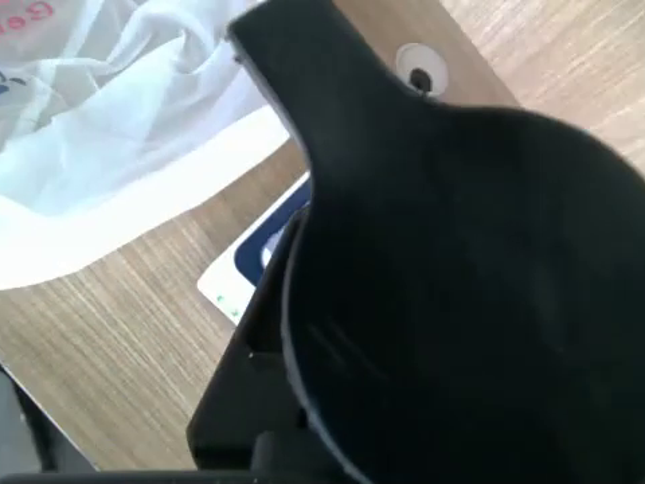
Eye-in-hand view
Input: Estimate, in the real 3D scene, the distance from the spot at pixel (83, 137) to the spot at pixel (73, 163). I need it in millimeters. A rough figure will do. Don't use digits.
Output: twenty-one millimetres
Input: how far away is the spot at pixel (117, 323) from the camera in this shot
I need it in millimeters. A rough figure will do. Don't use digits.
Output: two hundred sixty-seven millimetres
Input: What is the distance between the spot at pixel (94, 355) and the spot at pixel (59, 413), measured point to point? I need it in millimeters. A rough figure will do. Don't use digits.
Output: thirty-three millimetres
